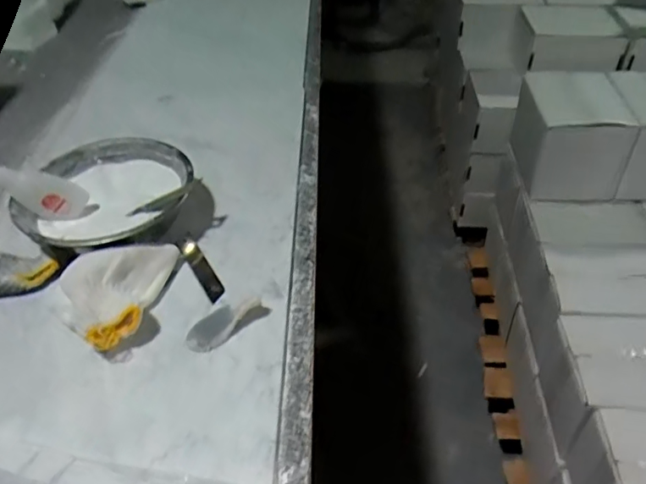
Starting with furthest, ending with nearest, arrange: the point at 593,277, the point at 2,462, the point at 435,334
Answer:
the point at 435,334 → the point at 593,277 → the point at 2,462

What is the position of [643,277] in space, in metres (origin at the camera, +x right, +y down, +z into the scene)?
(0.589, 0.065, 0.999)

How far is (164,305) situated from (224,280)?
0.191 ft

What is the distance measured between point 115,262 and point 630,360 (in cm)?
79.8

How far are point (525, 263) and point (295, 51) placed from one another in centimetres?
65.2

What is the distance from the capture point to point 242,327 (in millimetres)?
478

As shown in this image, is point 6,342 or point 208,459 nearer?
point 208,459

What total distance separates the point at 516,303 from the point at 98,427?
1.007 m

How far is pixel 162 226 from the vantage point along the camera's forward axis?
532 millimetres

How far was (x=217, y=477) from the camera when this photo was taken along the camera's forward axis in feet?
1.224

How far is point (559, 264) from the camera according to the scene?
39.79 inches

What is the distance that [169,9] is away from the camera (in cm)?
111.0

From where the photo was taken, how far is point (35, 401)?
42.4 centimetres

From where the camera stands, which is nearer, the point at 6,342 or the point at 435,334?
the point at 6,342

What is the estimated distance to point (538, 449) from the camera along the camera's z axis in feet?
3.315

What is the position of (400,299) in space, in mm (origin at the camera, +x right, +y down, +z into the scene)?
(215, 159, 1532)

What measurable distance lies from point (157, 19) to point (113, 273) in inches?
29.82

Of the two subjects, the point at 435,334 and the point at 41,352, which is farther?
the point at 435,334

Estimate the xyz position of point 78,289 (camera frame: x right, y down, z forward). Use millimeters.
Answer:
(-203, 40, 463)

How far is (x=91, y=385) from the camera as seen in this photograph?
43.3 cm

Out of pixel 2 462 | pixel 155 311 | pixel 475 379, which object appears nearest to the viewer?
pixel 2 462

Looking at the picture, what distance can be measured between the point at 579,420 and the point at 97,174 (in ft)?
2.548

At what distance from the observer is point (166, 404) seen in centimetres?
41.9
